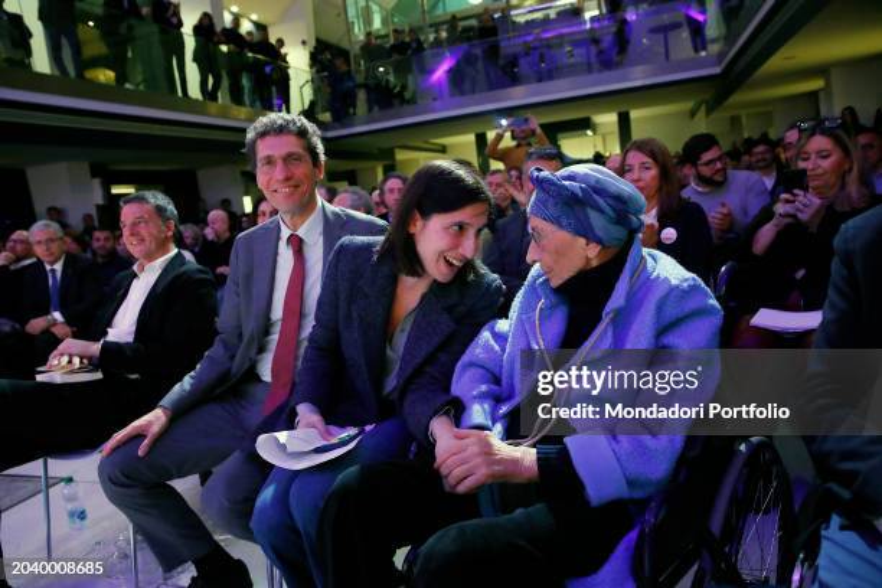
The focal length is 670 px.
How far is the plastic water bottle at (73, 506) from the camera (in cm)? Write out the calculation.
Opposite edges: (69, 477), (80, 529)
Physical size ≈ 24.3 cm
Size in pixels = √((80 - 69)² + (529 - 477)²) = 53 px
Depth = focal length × physical size / size in pixels = 670 × 24.3 / 53 = 307.2 cm
